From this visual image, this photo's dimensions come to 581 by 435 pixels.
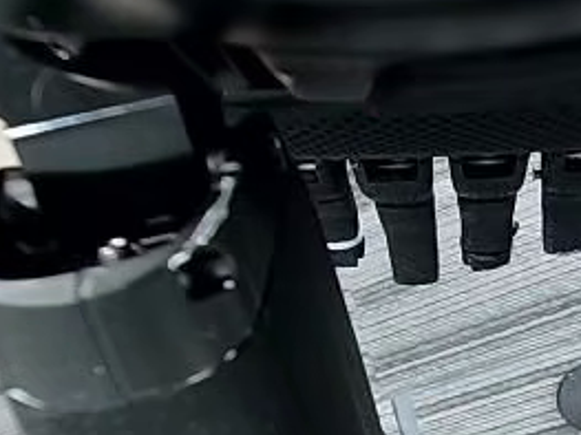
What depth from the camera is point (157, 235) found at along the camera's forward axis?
2.75 inches

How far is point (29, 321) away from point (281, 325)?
0.021 m

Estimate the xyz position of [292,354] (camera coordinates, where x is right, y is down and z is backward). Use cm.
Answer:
(0.0, 1.3, -6.5)

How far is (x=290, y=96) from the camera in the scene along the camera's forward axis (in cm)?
7.0

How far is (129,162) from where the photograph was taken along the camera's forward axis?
0.219ft

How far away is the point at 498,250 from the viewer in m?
0.164

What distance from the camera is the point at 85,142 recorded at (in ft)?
0.220

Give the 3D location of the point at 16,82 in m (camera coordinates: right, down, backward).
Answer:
(-0.024, -0.012, -0.068)

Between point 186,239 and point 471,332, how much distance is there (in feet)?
1.918

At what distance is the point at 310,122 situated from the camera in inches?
3.06

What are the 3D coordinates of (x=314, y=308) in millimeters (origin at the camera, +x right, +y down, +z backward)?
(2, 9, -68)

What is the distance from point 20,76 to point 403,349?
604 millimetres

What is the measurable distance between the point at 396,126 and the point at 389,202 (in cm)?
6.3

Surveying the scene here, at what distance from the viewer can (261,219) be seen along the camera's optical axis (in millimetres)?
64

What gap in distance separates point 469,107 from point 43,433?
5.3 centimetres

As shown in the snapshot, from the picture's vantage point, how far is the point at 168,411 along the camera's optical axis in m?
0.062

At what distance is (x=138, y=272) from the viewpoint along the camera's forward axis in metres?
0.058
